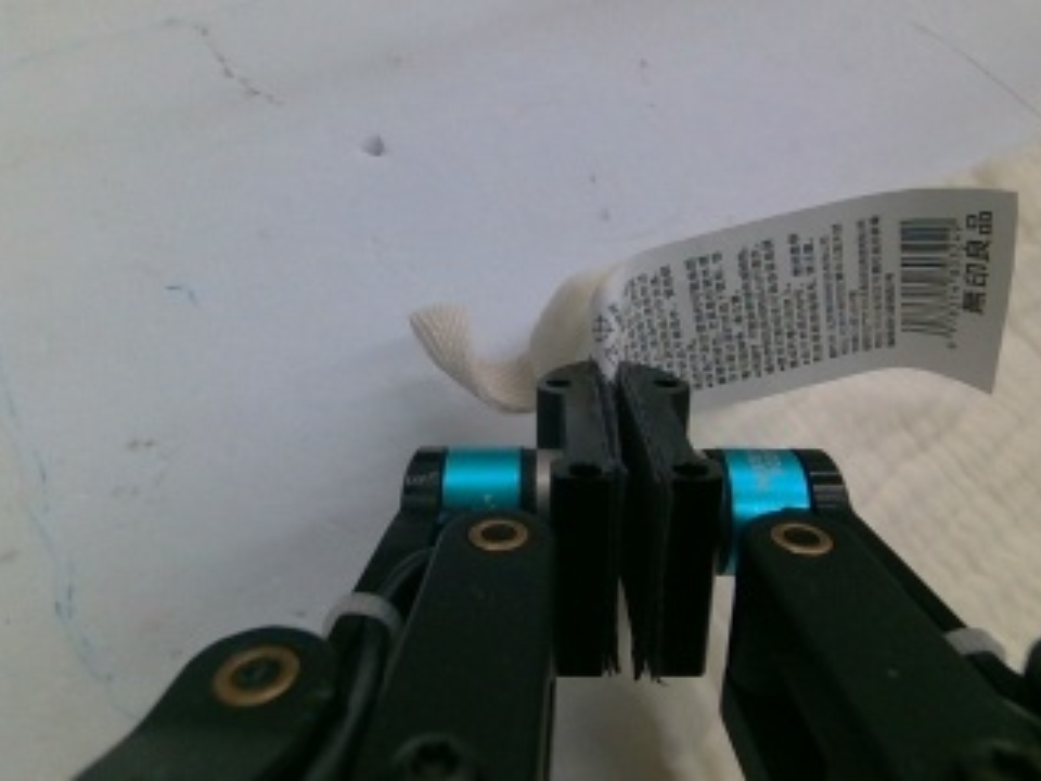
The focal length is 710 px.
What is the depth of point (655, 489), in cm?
7.9
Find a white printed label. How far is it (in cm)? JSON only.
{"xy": [821, 294], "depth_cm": 12.9}
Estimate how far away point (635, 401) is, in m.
0.095
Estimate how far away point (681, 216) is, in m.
0.178
